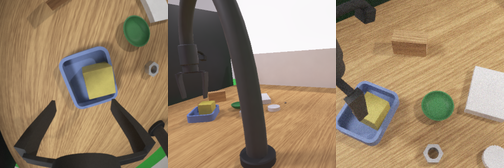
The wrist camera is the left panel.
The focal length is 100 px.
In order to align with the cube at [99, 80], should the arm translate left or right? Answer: right
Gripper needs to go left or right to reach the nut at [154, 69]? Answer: right
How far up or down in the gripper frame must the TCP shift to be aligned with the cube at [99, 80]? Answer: up 3.9 centimeters
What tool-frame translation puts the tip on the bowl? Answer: right 13.7 centimeters, up 15.5 centimeters and forward 8.4 centimeters
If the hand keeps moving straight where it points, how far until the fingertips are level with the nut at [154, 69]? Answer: 8.3 centimeters
